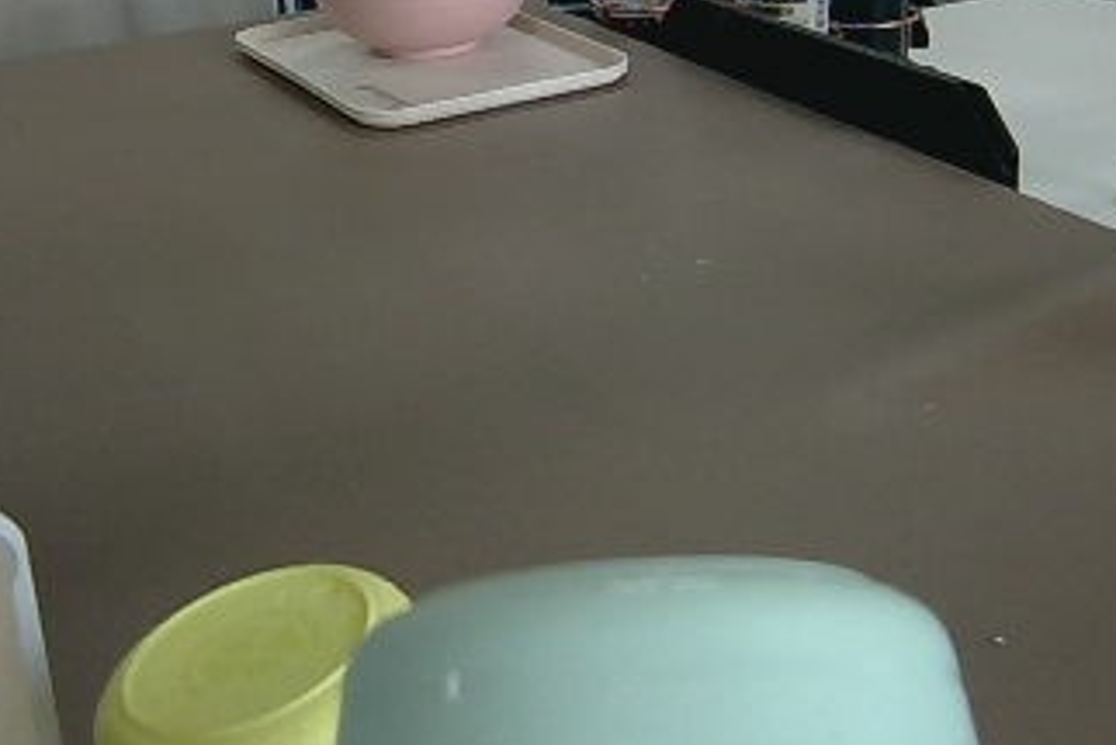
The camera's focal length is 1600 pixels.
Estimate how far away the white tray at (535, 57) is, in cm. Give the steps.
Physical span ~ 26.5 cm
Opposite edges: (275, 71), (625, 71)
Apparent span = 625 - 275 = 350 px
Distance from the camera = focal length * physical span / apparent span = 1600 * 26.5 / 350 = 121.1 cm
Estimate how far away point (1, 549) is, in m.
0.28
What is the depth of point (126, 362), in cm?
76.3
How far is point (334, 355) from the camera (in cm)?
75.5
